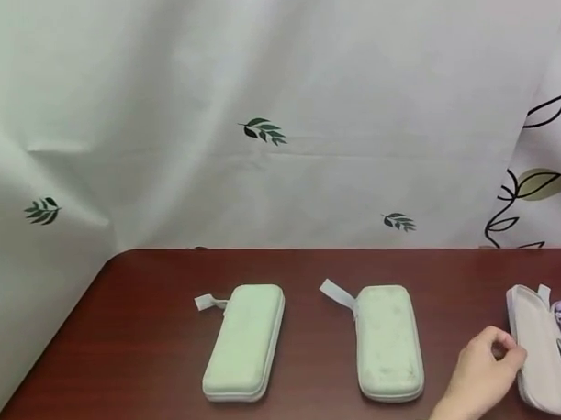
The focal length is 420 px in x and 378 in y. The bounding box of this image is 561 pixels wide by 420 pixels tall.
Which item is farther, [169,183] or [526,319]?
[169,183]

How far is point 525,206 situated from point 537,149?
11.5cm

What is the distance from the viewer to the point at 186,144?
0.61m

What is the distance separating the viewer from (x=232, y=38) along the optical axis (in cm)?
49.1

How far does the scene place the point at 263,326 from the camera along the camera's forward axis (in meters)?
0.59

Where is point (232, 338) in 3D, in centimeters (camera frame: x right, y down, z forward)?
(-5.8, 18.0, 57.7)

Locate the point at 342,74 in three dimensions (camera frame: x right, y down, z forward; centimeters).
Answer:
(7.6, -18.6, 51.0)

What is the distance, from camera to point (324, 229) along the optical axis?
720 millimetres

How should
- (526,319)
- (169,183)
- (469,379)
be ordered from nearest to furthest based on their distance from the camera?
(469,379) → (526,319) → (169,183)

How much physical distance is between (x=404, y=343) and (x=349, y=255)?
246 millimetres

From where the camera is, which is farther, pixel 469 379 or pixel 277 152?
pixel 277 152

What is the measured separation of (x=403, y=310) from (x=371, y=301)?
4.6 centimetres

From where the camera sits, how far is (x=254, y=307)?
0.61 m

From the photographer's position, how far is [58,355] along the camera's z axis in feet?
2.16

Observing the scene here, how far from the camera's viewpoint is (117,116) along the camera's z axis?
1.900 feet

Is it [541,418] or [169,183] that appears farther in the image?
[169,183]

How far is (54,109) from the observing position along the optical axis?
57.2 centimetres

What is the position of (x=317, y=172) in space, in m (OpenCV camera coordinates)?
(0.055, -0.062, 0.631)

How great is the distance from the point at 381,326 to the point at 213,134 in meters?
0.36

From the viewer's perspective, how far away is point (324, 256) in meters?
0.77

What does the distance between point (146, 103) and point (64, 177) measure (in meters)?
0.19

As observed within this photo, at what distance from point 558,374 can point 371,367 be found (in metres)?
0.24

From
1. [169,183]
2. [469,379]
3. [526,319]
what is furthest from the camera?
[169,183]
